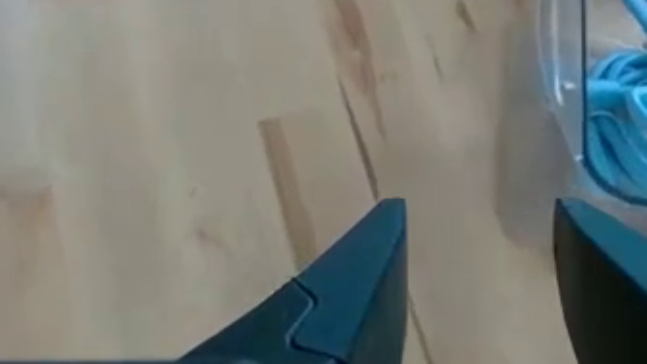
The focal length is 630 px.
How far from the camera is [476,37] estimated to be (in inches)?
13.42

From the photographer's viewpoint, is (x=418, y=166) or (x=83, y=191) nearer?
(x=83, y=191)

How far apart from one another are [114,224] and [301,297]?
22.2 cm

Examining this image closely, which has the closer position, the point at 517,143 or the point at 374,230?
the point at 374,230

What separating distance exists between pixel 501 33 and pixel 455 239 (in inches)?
5.00

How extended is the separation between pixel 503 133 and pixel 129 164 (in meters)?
0.18

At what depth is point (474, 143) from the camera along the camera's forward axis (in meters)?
0.32

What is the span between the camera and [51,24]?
30.4 centimetres

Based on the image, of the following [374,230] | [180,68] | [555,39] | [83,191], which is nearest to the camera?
[374,230]

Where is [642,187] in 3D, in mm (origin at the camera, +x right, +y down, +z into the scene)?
(150, 4, 277)

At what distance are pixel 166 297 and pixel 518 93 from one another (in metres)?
0.20

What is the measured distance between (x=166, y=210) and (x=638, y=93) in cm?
21.3

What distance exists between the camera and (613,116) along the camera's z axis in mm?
278

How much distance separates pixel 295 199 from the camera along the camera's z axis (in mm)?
294

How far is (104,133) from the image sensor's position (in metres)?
0.29

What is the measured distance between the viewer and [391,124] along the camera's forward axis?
315 mm

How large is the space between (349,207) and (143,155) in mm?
93

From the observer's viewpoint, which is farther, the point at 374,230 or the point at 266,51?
the point at 266,51

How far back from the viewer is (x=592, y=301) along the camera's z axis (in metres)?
0.09

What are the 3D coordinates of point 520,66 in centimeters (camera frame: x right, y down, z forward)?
(11.1, -6.5, 33.9)

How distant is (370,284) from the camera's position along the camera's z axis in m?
0.07

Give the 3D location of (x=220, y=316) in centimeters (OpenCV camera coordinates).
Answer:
(-4.0, 5.4, 27.4)

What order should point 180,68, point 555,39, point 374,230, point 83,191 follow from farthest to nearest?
point 180,68, point 83,191, point 555,39, point 374,230
